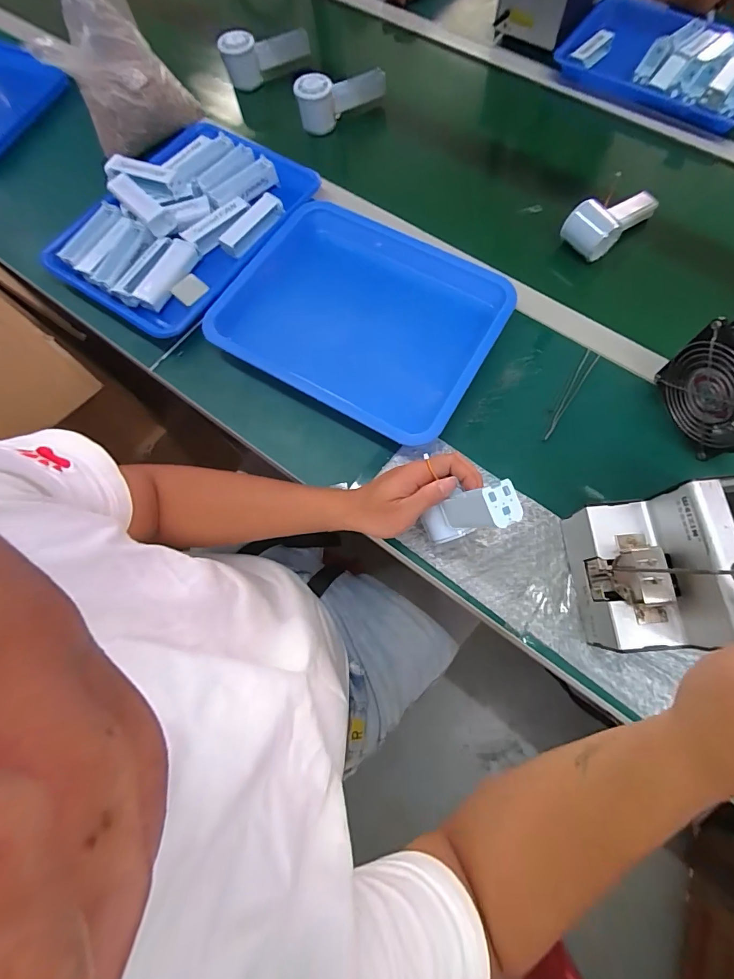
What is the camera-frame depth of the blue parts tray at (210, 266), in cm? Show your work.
Opposite edges: (252, 142), (98, 306)
Actual size across the line of sight: about 31.8 cm
Size in pixels = sqrt((252 - 98)^2 + (306 - 142)^2) = 225 px
Focal length: about 410 px
Distance from the camera = focal length * actual size / size in pixels = 410 * 31.8 / 225 = 57.9 cm
